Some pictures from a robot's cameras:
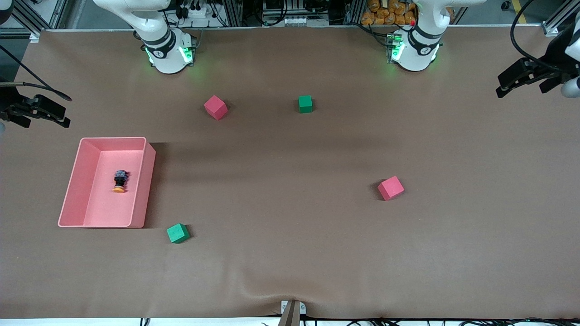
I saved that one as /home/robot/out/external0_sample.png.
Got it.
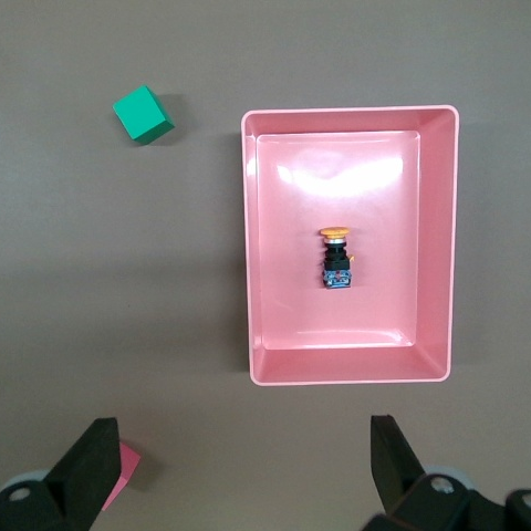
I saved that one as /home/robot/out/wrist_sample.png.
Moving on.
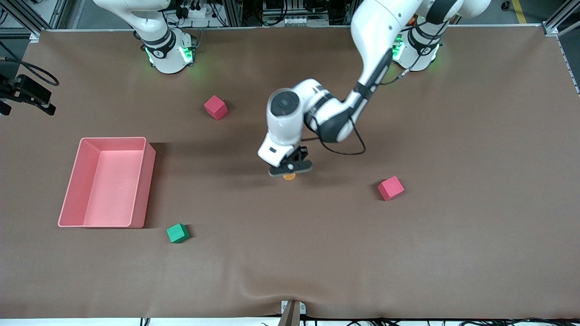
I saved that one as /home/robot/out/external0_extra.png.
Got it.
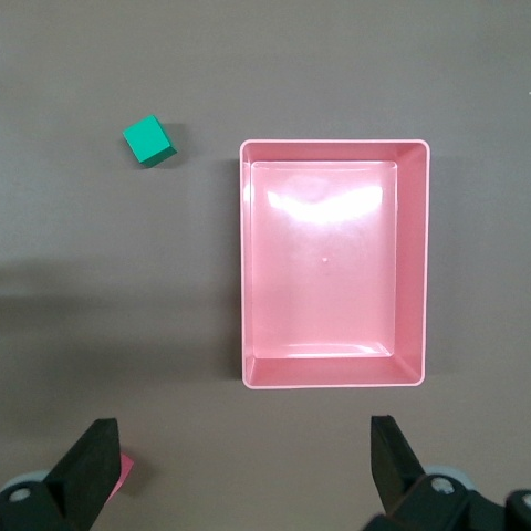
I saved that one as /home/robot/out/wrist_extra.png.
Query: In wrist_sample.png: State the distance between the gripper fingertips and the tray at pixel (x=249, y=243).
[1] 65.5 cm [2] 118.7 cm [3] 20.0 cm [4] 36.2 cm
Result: [4] 36.2 cm
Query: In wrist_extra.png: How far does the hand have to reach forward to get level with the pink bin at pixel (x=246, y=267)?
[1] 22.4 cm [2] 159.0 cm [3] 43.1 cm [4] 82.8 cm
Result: [3] 43.1 cm
